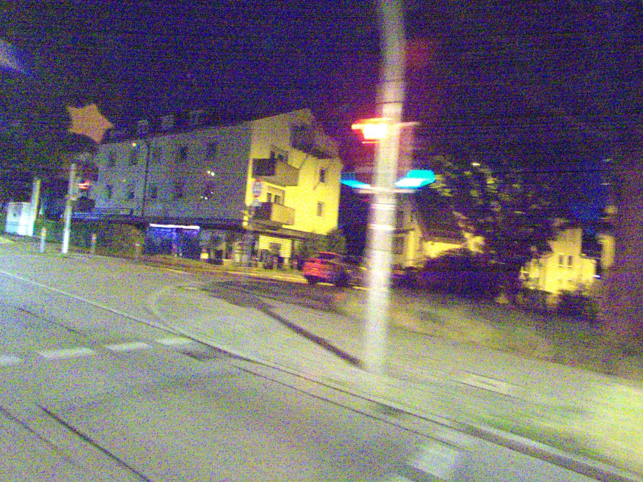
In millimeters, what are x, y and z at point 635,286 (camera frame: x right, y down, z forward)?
(6345, 896, 7649)

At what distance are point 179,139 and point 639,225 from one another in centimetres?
2880

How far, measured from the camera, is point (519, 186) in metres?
16.7

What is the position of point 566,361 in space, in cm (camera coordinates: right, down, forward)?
(423, 200, 657)

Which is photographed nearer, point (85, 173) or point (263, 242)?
point (263, 242)

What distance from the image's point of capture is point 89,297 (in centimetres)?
805

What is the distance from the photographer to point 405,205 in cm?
4055

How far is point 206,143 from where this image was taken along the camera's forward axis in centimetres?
2824

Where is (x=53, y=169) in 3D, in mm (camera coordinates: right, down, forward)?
(-11879, -3035, 18459)

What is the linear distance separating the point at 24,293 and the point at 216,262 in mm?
19025

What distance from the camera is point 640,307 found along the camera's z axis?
7.57 metres

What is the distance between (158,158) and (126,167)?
160 inches

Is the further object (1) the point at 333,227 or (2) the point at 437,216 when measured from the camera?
(2) the point at 437,216

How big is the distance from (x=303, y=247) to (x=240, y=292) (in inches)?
647

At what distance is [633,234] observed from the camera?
7.68 metres

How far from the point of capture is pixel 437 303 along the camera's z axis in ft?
34.9

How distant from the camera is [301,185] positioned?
30043 millimetres

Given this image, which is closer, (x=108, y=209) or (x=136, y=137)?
(x=136, y=137)

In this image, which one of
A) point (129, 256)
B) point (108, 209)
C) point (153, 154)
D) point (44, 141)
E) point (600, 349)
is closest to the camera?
point (600, 349)

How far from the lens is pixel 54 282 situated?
30.9 feet

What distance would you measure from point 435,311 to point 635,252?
440cm

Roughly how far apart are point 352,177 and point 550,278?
41983 millimetres

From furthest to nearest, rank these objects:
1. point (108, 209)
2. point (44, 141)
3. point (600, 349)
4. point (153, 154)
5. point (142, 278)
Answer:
1. point (108, 209)
2. point (153, 154)
3. point (44, 141)
4. point (142, 278)
5. point (600, 349)
